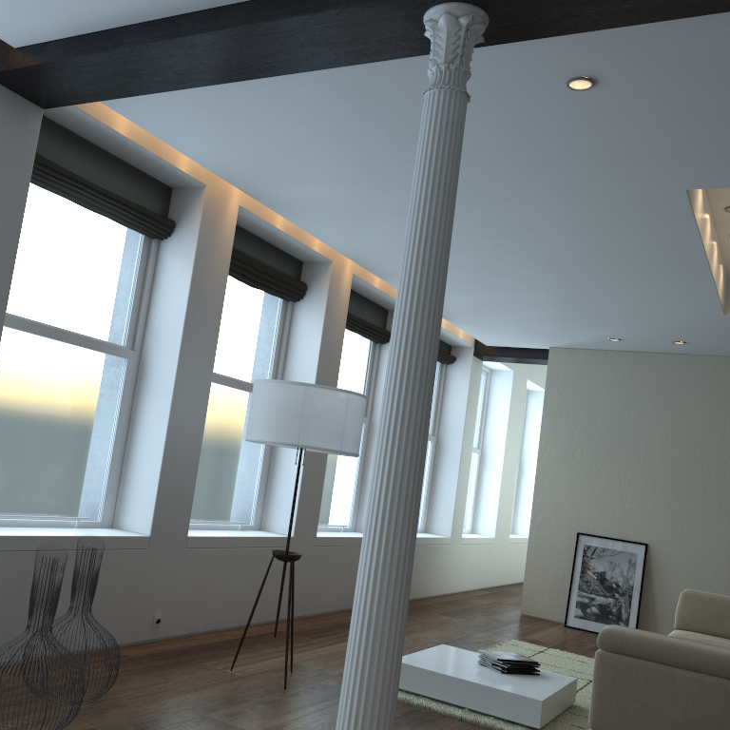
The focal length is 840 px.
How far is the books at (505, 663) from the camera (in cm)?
533.7
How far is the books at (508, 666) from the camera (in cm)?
531.3
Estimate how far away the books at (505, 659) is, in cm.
531.7
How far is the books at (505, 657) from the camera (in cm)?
534.2
